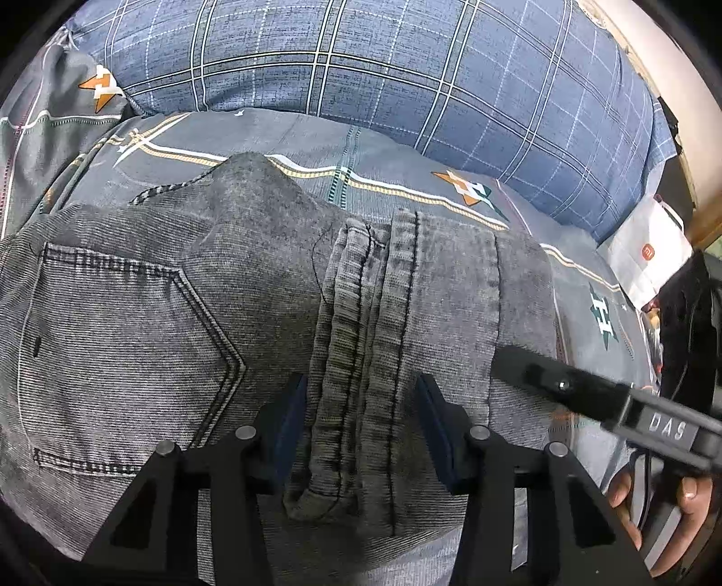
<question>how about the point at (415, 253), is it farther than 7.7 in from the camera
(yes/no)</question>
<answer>no</answer>
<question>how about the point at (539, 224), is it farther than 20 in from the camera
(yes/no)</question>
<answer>no</answer>
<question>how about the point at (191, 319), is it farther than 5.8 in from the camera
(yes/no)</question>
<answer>no</answer>
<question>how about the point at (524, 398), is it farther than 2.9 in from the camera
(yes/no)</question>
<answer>yes</answer>
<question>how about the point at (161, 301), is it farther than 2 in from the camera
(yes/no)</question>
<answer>yes</answer>
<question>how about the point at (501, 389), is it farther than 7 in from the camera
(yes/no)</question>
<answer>no</answer>
